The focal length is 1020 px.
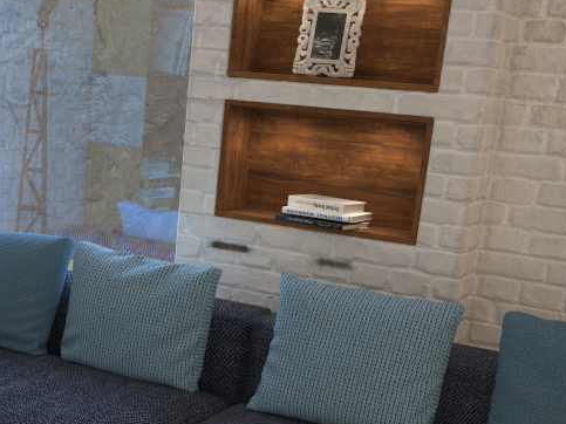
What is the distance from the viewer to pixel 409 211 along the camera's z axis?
3317mm

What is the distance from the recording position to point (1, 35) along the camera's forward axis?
4065mm

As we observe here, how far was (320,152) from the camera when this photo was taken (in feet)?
11.3

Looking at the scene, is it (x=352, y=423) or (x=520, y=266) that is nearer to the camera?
(x=352, y=423)

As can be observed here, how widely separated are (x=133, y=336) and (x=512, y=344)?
1111 millimetres

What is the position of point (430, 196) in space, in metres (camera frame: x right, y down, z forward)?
(0.43, -0.04, 3.11)

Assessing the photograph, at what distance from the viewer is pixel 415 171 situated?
3.30 meters

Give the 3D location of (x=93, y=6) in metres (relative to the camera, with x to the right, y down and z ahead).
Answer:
(-0.70, -0.75, 3.88)

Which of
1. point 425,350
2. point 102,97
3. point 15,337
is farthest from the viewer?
point 102,97

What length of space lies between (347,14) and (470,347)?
43.1 inches

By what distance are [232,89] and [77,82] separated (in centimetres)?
85

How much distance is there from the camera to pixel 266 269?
3.34 meters

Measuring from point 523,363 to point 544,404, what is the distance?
119mm

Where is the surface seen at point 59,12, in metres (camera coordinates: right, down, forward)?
(-0.84, -0.74, 3.95)

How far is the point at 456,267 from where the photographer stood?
3085 millimetres

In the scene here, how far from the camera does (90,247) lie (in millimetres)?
3248

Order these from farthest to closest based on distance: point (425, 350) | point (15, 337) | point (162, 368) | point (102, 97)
1. point (102, 97)
2. point (15, 337)
3. point (162, 368)
4. point (425, 350)

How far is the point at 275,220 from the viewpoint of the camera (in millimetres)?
3320

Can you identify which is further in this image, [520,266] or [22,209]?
[22,209]

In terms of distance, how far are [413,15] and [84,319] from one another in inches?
53.3

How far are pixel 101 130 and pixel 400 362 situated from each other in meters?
1.70

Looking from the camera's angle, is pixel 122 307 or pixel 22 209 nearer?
pixel 122 307

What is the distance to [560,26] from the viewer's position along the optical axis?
122 inches
